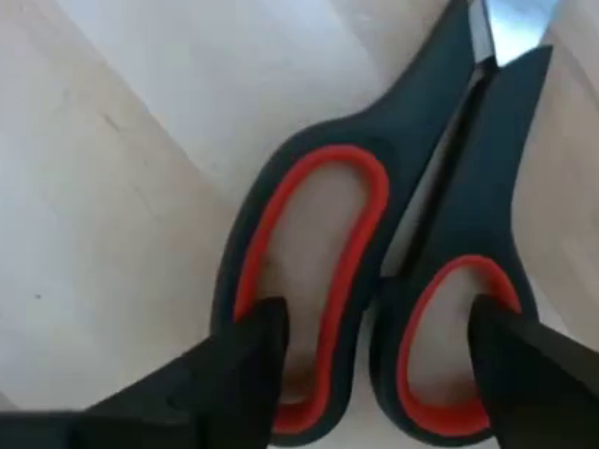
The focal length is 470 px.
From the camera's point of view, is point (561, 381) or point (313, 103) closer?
point (561, 381)

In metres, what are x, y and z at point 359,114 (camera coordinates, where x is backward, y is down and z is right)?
(-0.093, -0.022, 0.012)

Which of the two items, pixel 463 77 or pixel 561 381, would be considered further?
pixel 463 77

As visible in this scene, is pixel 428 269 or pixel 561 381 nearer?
pixel 561 381

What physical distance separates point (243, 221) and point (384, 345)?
0.04 metres

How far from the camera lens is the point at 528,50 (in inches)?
3.54

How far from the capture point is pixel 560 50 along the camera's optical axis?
9.4 centimetres

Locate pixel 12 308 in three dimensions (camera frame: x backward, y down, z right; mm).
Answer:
(-103, 18, -61)

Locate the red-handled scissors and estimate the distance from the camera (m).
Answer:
[372, 308], 0.101 m

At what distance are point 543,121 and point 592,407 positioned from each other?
0.06 m

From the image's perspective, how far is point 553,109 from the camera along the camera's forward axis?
0.10m

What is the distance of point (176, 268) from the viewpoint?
0.10 meters

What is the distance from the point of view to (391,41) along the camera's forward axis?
0.09 m

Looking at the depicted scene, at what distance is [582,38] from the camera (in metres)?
0.09

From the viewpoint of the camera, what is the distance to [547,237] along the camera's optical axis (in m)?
0.10

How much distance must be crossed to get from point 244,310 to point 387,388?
0.113 ft

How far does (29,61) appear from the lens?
9.6 centimetres

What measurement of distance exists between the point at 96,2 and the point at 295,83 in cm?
4.1
